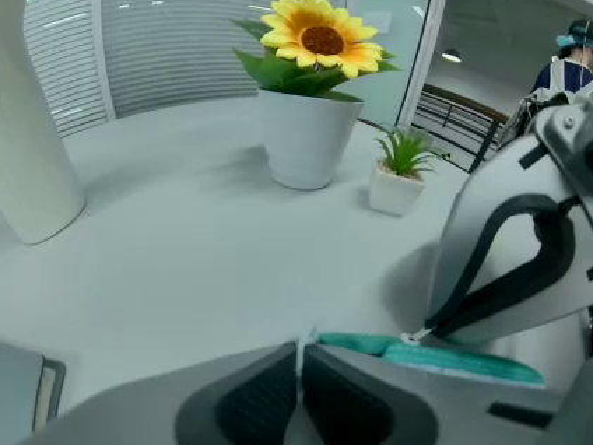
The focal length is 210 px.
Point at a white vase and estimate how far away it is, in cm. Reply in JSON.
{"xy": [308, 132], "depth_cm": 17.4}
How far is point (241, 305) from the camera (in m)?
0.128
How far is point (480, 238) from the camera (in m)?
0.084
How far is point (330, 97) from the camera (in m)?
0.209
